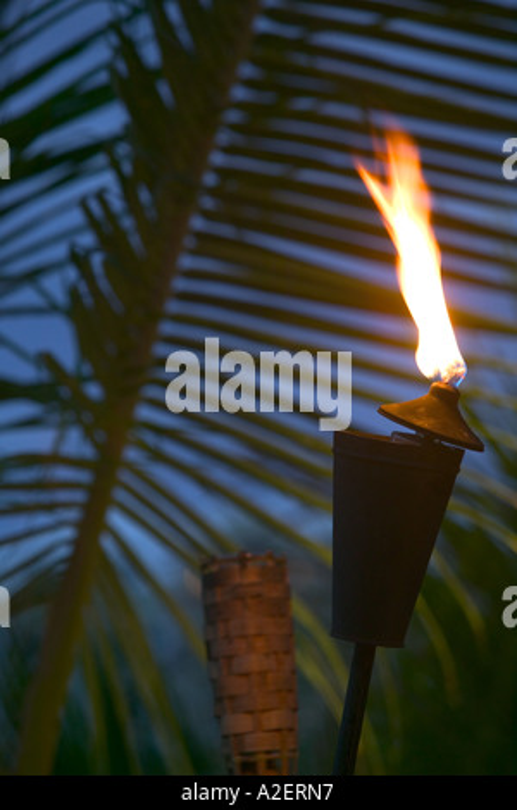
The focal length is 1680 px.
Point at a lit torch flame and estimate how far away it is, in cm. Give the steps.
Pixel: (417, 257)
Opposite edges: (390, 135), (448, 383)
Size in pixels = sqrt((448 - 390)**2 + (383 - 135)**2) = 255 px
True size ~ 24.2 cm
Distance from the camera = focal length * true size / size in pixels = 1680 * 24.2 / 255 = 159.4 cm
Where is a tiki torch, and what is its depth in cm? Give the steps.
Pixel: (395, 464)
Opposite edges: (348, 774), (416, 149)
Size in pixels = sqrt((416 - 348)**2 + (774 - 149)**2) = 629 px
True size ~ 50.9 cm
Distance from the camera = focal length * true size / size in pixels = 1680 * 50.9 / 629 = 135.9 cm
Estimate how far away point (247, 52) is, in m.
2.330
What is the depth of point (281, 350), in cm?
231.8
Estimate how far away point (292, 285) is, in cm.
231.1
